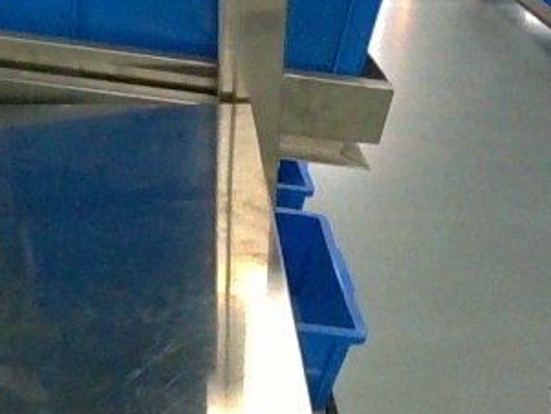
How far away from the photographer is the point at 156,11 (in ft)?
2.613

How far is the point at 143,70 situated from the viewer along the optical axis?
776mm

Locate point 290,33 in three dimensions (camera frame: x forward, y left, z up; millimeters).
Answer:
(816, -14, 190)

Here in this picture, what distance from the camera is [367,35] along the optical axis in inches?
32.36

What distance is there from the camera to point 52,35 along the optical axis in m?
0.780

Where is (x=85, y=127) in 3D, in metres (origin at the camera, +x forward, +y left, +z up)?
(0.688, 0.182, 0.076)

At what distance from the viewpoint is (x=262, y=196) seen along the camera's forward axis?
58.1cm

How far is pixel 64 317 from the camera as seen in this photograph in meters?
0.436

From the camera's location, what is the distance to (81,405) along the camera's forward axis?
1.226 feet

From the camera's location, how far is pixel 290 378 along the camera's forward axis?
405mm

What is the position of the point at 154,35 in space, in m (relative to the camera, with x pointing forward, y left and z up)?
(0.810, 0.135, 0.191)

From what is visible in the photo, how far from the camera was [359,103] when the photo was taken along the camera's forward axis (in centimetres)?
83.3
